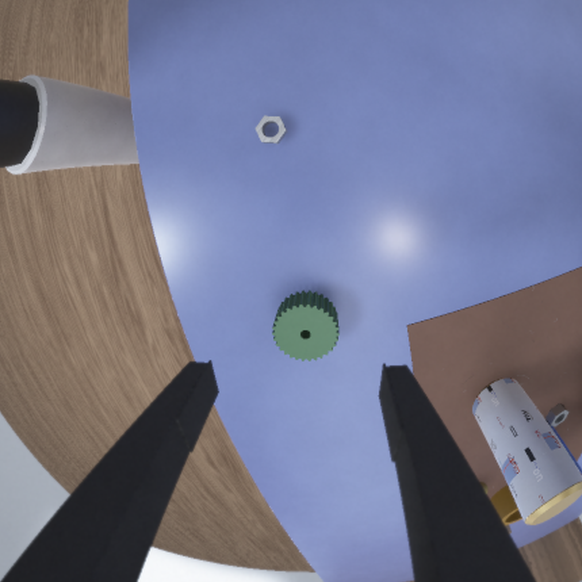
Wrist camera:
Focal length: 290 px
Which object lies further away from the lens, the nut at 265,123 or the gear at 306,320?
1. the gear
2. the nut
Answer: 1.
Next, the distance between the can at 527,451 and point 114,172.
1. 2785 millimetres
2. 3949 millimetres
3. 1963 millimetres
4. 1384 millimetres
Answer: 4.
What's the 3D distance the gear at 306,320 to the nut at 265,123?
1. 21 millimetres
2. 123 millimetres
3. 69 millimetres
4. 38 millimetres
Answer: 2.
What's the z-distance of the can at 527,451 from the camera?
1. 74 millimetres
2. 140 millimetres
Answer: 2.
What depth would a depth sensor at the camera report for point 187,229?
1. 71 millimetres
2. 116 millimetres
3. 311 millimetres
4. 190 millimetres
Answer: 4.
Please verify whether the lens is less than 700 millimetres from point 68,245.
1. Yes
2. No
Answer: 2.
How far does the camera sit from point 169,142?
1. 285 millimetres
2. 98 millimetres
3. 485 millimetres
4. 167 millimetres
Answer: 4.
